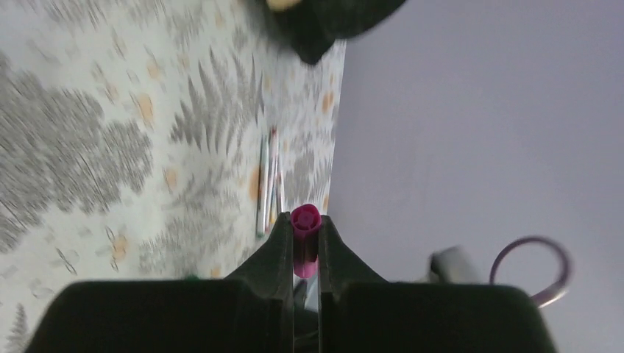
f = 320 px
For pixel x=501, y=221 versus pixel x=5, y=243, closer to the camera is pixel x=5, y=243.
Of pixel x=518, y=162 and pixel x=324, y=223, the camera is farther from pixel x=518, y=162.
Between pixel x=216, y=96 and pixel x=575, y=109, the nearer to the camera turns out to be pixel x=216, y=96.
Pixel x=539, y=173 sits 65.8 cm from the camera.
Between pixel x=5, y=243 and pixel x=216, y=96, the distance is 18.2 cm.
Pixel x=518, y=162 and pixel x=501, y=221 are 13.5 cm apart.
